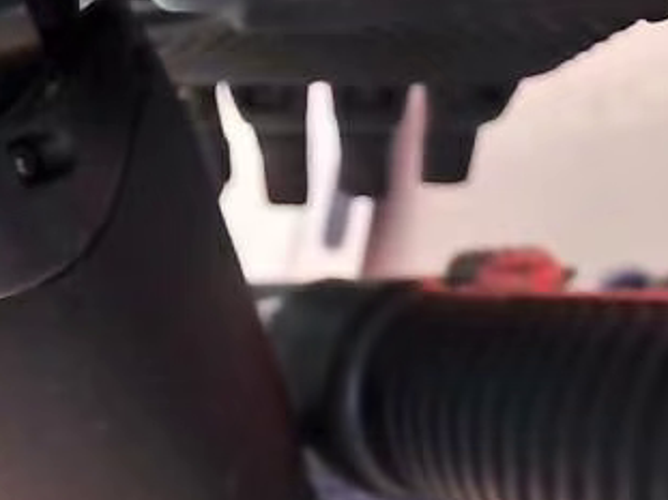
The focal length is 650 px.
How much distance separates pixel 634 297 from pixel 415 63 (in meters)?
0.049

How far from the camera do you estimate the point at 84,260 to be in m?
0.065

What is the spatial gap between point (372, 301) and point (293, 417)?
28 mm

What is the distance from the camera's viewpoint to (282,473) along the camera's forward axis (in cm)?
9.0

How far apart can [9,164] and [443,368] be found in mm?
69

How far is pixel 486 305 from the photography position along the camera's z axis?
0.109 metres

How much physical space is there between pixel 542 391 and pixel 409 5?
61mm

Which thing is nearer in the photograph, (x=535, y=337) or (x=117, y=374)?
(x=117, y=374)

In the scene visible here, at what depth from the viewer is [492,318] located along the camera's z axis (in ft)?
0.350

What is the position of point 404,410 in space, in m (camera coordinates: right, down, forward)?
(0.011, 0.025, 0.102)

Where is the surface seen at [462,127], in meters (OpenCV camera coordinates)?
(0.027, -0.026, 0.142)

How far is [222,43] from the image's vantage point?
0.086 meters

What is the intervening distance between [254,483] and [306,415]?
21mm

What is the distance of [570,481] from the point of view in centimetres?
9.7

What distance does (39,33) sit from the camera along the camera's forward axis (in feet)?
0.198

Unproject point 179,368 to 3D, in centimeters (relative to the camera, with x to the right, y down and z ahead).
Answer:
(-1.8, 1.4, 7.5)

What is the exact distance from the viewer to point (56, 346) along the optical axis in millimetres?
67

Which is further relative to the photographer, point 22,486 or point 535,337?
point 535,337

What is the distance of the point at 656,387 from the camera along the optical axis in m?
0.092
